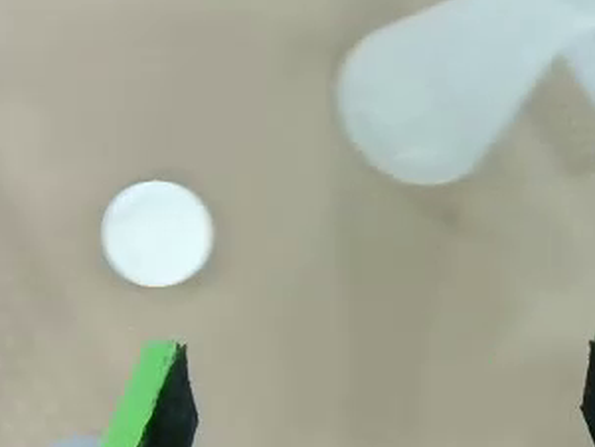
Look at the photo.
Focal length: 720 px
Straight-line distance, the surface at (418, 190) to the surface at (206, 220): 13.6 centimeters.
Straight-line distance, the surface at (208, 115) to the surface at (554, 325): 25.4 centimeters.
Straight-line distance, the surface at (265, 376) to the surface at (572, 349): 20.8 centimeters.
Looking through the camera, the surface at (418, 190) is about 42.9 centimeters away.
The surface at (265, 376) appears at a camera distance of 36.8 centimeters.
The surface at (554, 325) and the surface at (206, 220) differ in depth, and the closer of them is the surface at (206, 220).
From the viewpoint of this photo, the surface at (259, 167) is 39.6 centimeters away.
